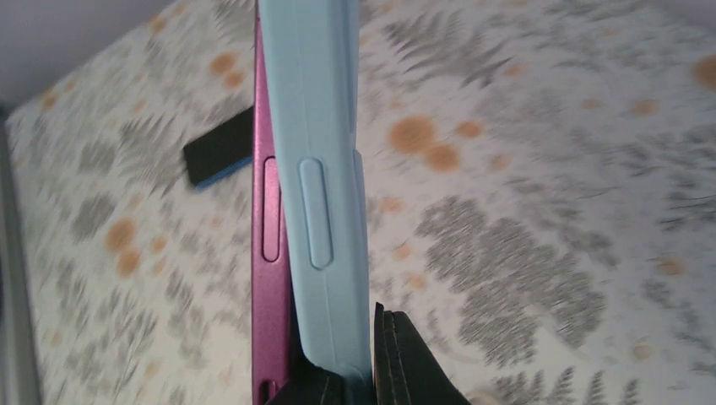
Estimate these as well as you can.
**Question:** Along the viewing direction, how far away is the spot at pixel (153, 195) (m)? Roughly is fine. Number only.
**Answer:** 0.42

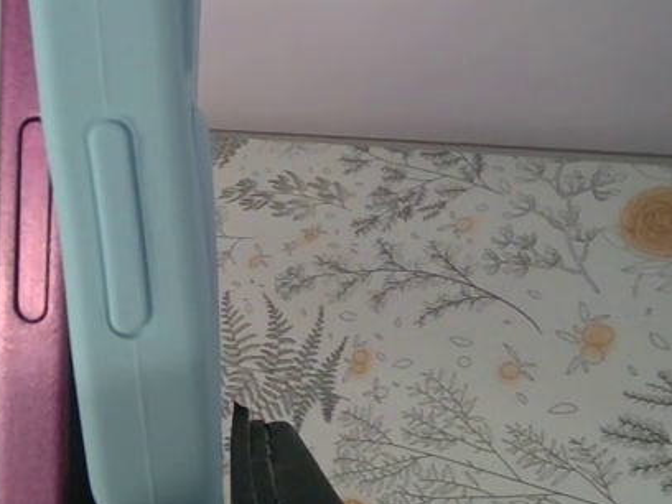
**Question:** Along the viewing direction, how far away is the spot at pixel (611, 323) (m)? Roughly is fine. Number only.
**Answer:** 0.36

